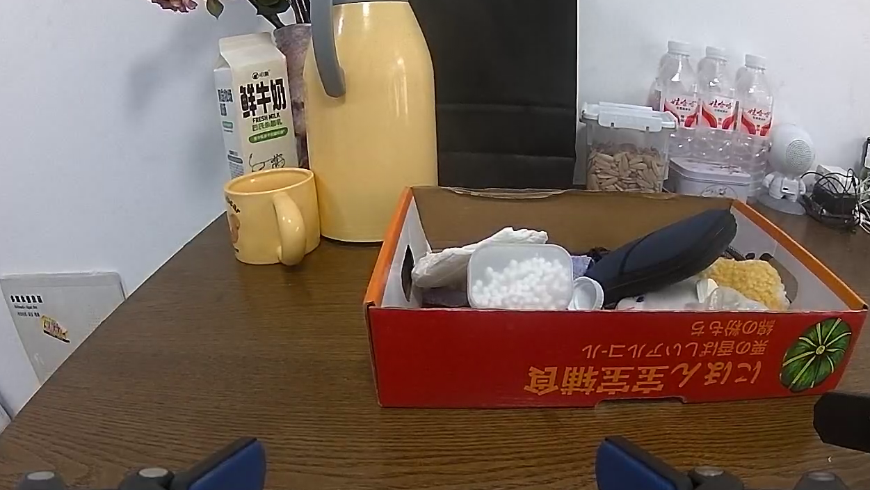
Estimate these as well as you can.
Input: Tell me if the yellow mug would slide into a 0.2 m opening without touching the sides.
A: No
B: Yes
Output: B
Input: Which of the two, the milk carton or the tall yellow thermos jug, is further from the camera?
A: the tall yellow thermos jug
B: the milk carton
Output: B
